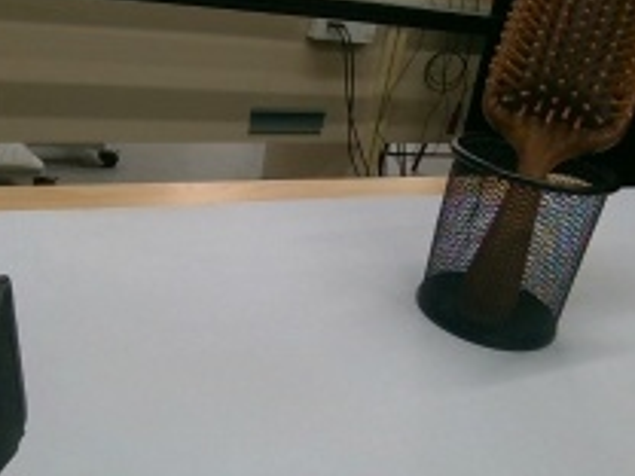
Between point [435, 395] and the wooden paddle hairbrush located at [575, 38], the more distant from the lens is the wooden paddle hairbrush located at [575, 38].
The direct distance between the wooden paddle hairbrush located at [575, 38] and point [279, 71] works out to 1.273 metres.
Between point [160, 160] and point [4, 361], the object deeper in the scene is point [160, 160].
The camera sees point [346, 294] at a depth of 0.397 metres.
Point [593, 80] is at a depth of 0.374 metres.
Point [13, 404] lies at roughly 0.086 metres from the camera.
Looking through the camera, point [279, 71] is about 1.595 metres away.
